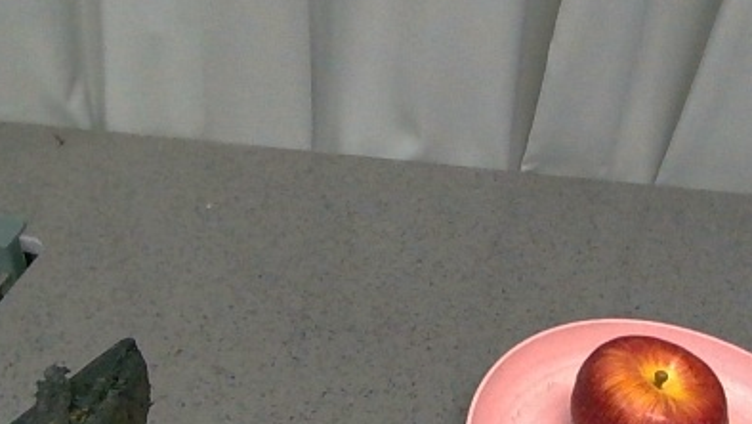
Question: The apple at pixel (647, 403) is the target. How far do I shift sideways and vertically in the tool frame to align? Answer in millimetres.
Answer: To line the gripper up with the apple at pixel (647, 403) in its own frame, it should move 120 millimetres to the right and 198 millimetres down.

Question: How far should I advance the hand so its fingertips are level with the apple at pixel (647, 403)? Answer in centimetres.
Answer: Something like 20.3 centimetres.

